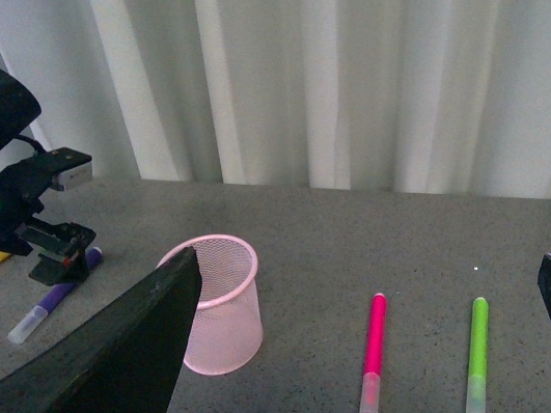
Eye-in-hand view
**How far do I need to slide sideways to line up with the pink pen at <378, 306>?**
Right by 43 mm.

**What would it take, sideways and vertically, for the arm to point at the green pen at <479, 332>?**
Right by 139 mm and down by 270 mm.

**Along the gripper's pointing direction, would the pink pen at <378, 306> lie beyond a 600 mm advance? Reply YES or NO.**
NO.

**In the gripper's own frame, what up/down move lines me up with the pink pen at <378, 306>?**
Down by 275 mm.

